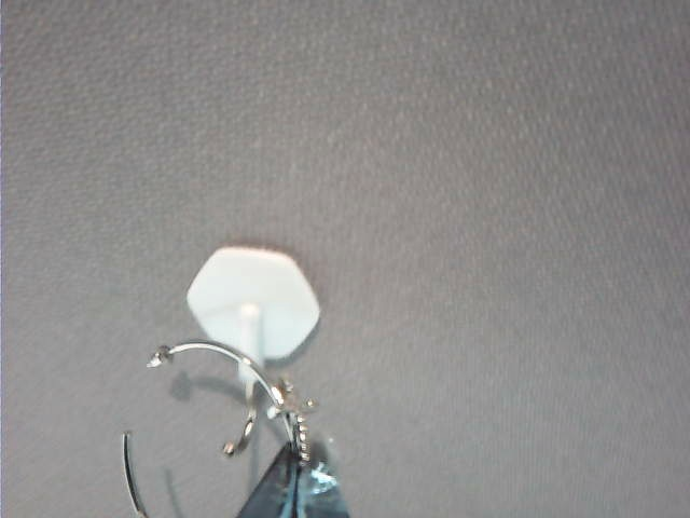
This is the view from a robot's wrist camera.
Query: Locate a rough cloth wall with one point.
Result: (486,216)
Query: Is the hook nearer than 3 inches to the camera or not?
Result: No.
